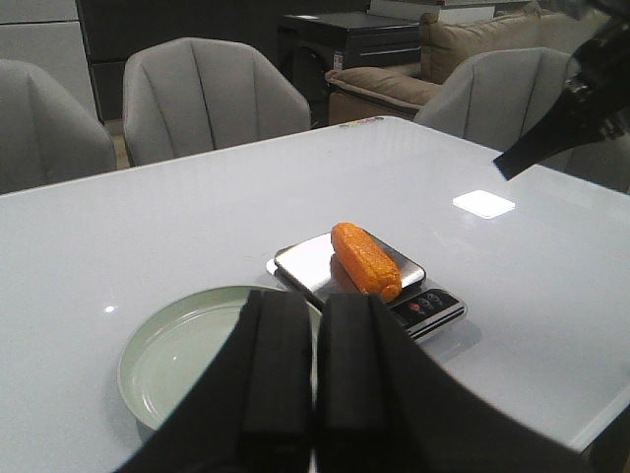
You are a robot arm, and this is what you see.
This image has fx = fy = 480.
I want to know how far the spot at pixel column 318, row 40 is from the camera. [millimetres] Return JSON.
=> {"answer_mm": 2182}
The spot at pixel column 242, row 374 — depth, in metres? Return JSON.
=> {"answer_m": 0.082}
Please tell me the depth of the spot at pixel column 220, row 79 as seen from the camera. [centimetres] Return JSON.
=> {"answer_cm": 125.3}
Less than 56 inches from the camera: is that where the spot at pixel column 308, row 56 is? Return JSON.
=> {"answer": false}
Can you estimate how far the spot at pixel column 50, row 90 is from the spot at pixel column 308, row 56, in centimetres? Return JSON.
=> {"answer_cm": 142.1}
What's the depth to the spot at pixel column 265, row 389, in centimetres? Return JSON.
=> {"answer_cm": 7.9}
